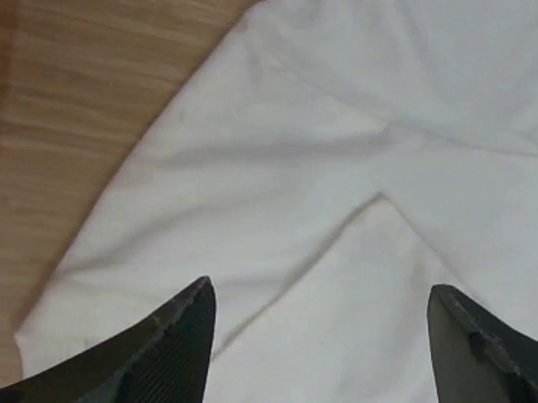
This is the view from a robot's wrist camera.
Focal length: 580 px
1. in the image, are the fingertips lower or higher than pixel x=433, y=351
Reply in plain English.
In the image, the fingertips appear higher than pixel x=433, y=351.
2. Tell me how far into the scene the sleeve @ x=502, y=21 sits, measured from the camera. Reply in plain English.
12.1 inches or so.
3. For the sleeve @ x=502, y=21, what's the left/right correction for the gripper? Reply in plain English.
It comes to 3.6 inches to the right.
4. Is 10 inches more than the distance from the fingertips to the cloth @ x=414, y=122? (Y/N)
Y
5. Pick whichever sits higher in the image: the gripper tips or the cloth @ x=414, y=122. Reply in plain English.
The cloth @ x=414, y=122 is higher in the image.
